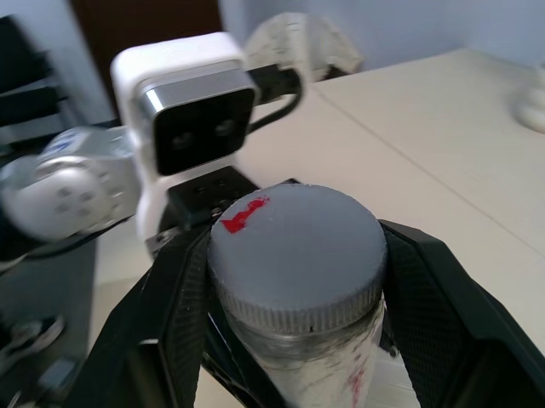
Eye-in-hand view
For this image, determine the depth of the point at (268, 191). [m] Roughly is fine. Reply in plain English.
0.10 meters.

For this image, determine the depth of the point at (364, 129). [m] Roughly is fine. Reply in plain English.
0.52 meters.

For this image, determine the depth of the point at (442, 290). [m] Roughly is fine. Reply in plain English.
0.06 meters.

